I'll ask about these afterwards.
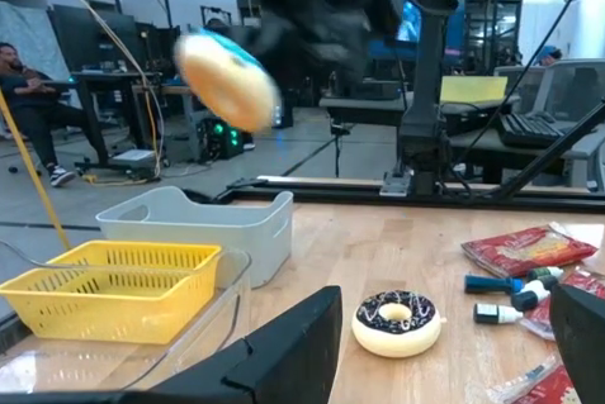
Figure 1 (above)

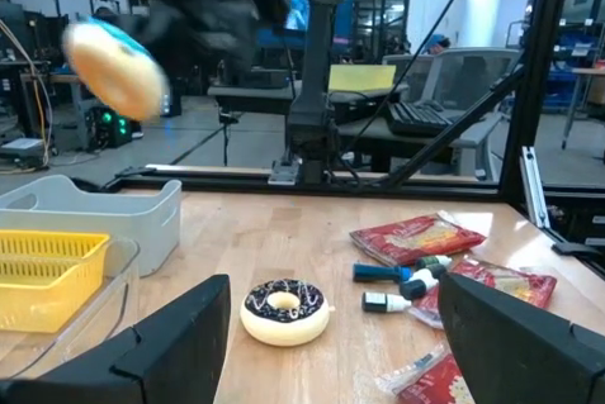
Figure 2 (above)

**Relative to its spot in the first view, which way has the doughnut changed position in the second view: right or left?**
Left.

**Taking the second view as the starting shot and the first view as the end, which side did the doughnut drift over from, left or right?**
Left.

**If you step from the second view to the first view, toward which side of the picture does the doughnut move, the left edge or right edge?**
Right edge.

